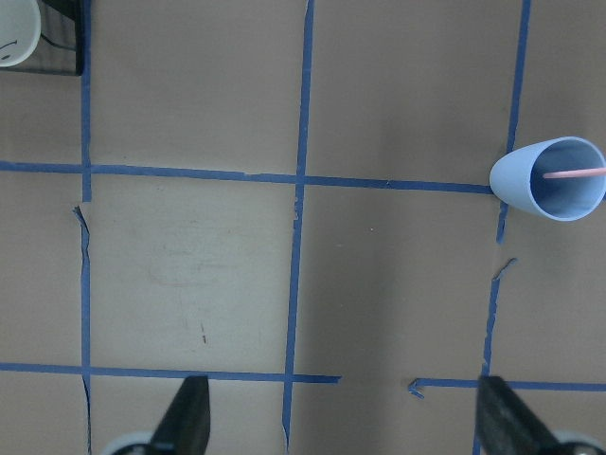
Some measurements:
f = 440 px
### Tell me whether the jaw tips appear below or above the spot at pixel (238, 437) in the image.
In the image, the jaw tips are above the spot at pixel (238, 437).

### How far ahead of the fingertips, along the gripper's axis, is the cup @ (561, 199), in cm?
I'd say 31.2 centimetres.

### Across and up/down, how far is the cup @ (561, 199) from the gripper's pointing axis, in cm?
You'd move 25.4 centimetres right and 5.4 centimetres up.

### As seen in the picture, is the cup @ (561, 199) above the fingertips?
Yes.

